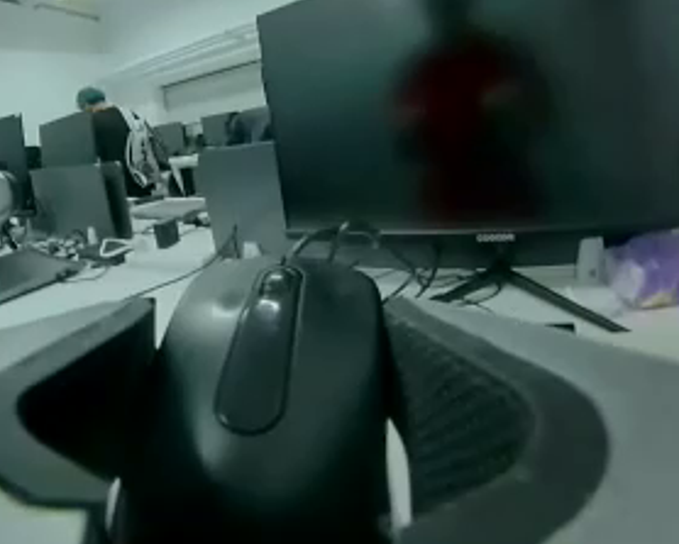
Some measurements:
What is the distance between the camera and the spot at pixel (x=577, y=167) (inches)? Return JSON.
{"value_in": 15.1}
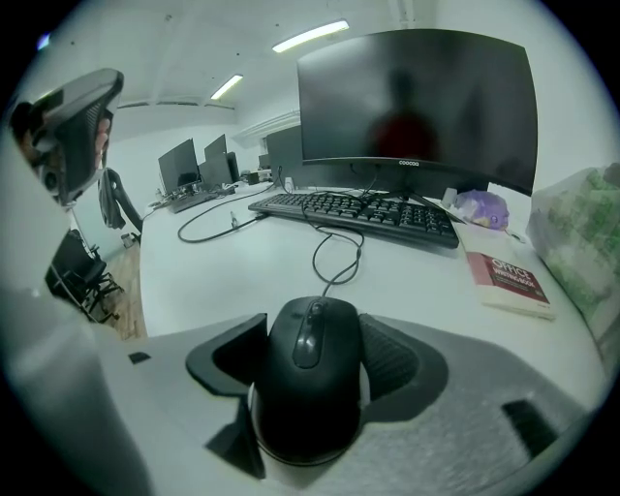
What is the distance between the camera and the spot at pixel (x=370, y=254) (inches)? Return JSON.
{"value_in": 7.3}
